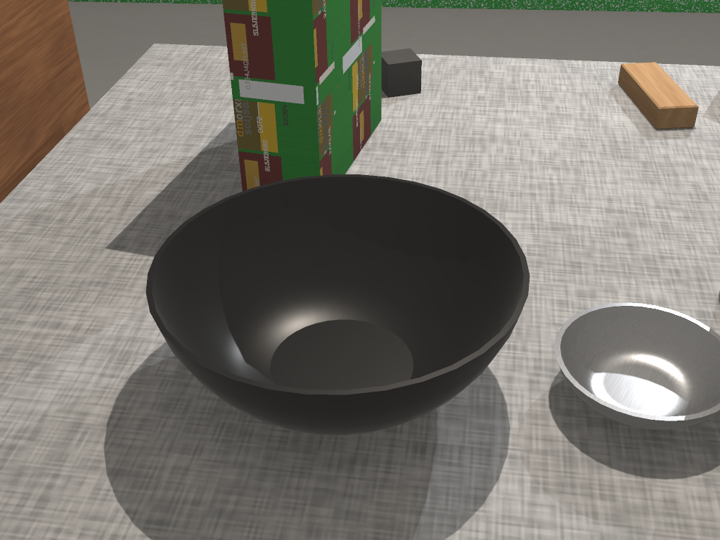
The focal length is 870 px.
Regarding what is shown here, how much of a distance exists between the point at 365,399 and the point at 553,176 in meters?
0.35

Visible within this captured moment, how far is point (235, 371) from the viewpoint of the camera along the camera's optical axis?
0.47m

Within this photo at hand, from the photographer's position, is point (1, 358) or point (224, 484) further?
point (1, 358)

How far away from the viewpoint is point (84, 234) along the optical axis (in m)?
0.61

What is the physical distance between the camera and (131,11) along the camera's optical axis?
3672 millimetres

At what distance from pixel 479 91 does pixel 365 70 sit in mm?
161

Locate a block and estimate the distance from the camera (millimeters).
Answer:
(657,95), 737 millimeters

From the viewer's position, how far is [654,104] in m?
0.73

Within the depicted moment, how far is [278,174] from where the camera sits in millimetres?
623

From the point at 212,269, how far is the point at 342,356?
0.293 feet

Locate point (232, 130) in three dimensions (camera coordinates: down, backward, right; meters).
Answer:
(-0.119, -0.741, -0.109)

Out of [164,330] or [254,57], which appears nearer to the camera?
[164,330]

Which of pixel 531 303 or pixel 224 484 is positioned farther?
pixel 531 303

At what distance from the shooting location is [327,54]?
0.59 meters

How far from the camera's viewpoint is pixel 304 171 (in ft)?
2.02

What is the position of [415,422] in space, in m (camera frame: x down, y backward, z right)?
(0.080, -0.451, 0.029)

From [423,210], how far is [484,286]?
0.07 m

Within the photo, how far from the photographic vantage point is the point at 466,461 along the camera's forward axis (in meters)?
0.43
